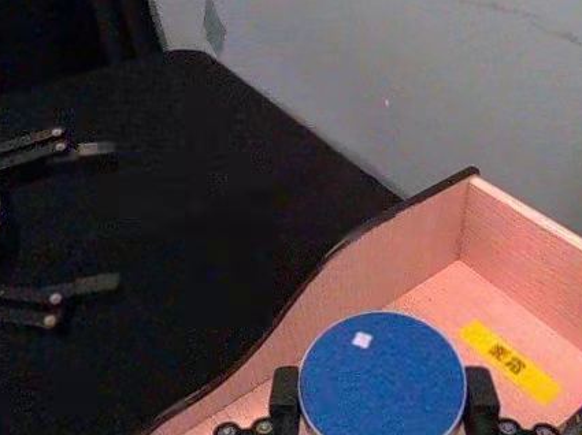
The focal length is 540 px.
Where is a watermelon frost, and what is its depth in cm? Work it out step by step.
Location: (381, 386)
Edge pixels: (300, 378), (459, 422)
Size in pixels = √((459 − 300)² + (422 − 378)²) = 165 px
Physical size ≈ 4.5 cm
Depth = focal length × physical size / size in pixels = 540 × 4.5 / 165 = 14.7 cm
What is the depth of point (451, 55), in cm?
35.5
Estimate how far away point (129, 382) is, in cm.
33.5
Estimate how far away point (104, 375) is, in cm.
34.0
